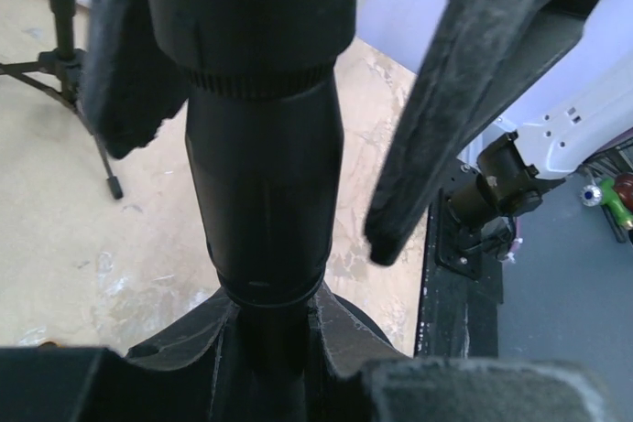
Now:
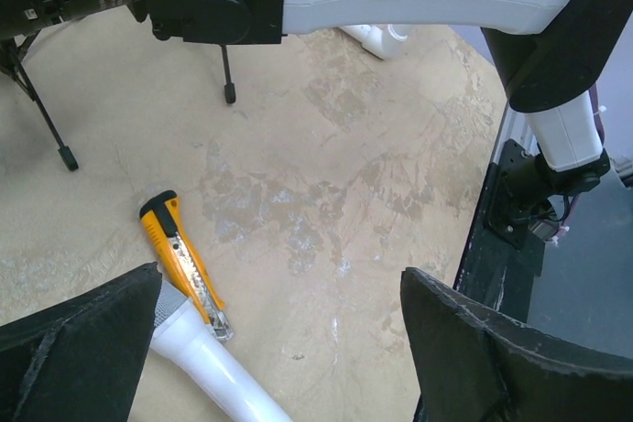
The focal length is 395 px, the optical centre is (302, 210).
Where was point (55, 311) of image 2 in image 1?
on the gripper
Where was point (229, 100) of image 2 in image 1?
[116, 195]
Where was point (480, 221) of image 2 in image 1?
[431, 259]
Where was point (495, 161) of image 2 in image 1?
[436, 184]
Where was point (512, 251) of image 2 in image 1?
[470, 283]
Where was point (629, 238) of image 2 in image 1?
[581, 230]
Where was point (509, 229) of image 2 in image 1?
[463, 261]
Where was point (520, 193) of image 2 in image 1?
[467, 218]
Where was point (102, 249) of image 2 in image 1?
out of view
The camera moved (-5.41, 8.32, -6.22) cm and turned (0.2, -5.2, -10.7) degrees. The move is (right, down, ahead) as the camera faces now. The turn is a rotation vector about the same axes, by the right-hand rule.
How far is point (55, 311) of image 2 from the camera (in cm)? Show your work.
Match in image 1: it moves with the camera, so can't triangulate
Estimated depth ~ 9.6 cm
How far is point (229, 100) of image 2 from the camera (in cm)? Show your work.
Match in image 1: (116, 195)
Lens distortion: small
Without the rotation = (116, 195) rotated by (-0.2, 5.2, 10.7) degrees = (164, 167)
Parallax in y = 167 - 100 = 67 px
Pixels from centre = 167 - 210 = -43 px
Depth = (focal length * move down - pixels from centre * move ahead) / parallax = (395 * 8.32 - (-43) * (-6.22)) / 67 = (3286.4 - 267.46) / 67 = 3018.94 / 67 = 45.1 cm
